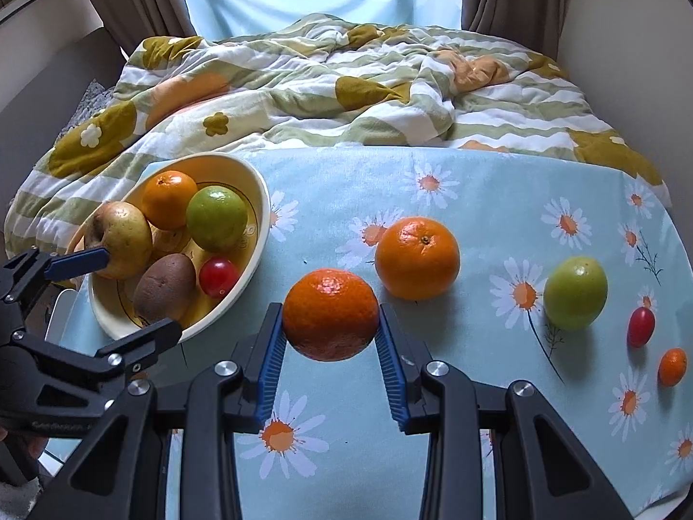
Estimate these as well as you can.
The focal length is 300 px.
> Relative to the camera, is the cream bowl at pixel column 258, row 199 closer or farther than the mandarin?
farther
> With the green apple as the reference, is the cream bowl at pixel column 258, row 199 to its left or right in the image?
left
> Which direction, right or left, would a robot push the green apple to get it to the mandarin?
left
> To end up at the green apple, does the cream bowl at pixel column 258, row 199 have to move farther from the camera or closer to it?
closer
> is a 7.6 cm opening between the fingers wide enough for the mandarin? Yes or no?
yes
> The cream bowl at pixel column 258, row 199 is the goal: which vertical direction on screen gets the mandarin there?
up
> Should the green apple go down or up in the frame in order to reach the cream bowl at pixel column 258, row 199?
up
